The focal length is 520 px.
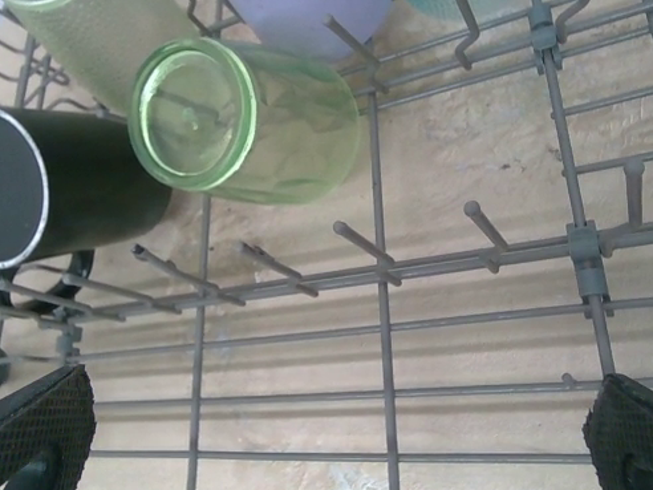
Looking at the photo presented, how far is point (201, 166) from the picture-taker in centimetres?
21.4

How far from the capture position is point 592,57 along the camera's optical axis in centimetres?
26.1

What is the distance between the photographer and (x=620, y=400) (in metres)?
0.083

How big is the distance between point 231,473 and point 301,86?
212 mm

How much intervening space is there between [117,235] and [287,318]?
111 millimetres

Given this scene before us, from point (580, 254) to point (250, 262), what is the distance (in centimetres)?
19.6

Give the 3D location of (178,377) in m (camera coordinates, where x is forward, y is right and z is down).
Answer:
(0.331, -0.092, 0.082)

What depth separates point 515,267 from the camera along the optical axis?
0.252 metres

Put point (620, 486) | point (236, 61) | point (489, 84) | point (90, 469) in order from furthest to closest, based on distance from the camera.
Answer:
point (90, 469) → point (489, 84) → point (236, 61) → point (620, 486)

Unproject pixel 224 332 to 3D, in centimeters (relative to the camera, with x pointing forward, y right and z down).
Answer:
(32.2, -6.2, 5.3)

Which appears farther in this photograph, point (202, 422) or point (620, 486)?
point (202, 422)

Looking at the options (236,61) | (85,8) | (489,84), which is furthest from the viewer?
(489,84)

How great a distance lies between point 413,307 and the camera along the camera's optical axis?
0.890 ft

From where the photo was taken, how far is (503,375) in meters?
0.243

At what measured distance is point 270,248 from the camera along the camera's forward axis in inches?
12.77

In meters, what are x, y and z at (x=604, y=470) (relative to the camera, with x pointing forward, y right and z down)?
(0.088, 0.047, 0.038)

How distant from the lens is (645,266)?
22.7cm

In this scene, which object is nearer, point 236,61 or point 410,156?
point 236,61

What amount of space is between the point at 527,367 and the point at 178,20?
0.865ft

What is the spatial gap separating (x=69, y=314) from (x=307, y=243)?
0.160 meters

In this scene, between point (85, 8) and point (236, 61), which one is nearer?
point (236, 61)

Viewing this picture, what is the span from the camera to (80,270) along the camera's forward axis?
0.338 meters

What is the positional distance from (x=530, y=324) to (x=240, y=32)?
28.9 cm
